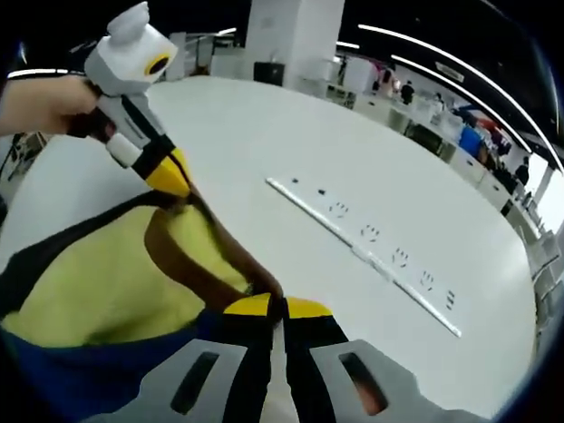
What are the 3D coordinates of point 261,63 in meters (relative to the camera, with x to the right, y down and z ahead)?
(-0.226, -1.703, 1.719)

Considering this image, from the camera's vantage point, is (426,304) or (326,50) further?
(326,50)

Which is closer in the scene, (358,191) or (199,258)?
(199,258)

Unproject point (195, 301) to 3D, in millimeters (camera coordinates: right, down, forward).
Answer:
(-58, 61, 110)

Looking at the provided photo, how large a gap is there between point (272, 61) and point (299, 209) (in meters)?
2.753

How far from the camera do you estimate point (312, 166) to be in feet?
0.876

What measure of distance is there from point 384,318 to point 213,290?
5.22 inches

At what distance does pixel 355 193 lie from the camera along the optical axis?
0.770 feet

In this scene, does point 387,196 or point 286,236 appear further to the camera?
point 387,196

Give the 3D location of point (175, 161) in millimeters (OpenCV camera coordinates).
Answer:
(-107, -51, 167)

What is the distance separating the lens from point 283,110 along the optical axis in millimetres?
484

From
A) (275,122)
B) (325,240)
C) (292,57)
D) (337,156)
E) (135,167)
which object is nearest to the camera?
(135,167)

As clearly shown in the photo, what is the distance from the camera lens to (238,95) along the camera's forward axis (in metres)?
0.596

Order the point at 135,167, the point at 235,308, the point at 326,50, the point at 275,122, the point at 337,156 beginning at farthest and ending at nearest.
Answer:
the point at 326,50
the point at 275,122
the point at 337,156
the point at 135,167
the point at 235,308

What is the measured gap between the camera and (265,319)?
7.7 centimetres

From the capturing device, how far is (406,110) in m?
1.492

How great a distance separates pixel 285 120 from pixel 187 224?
354 millimetres

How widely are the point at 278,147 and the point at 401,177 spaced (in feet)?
0.744

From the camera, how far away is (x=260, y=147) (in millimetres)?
290

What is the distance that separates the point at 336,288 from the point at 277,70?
8.527 feet

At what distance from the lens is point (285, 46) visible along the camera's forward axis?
1857 millimetres

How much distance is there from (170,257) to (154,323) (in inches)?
2.03

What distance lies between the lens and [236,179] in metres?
0.221
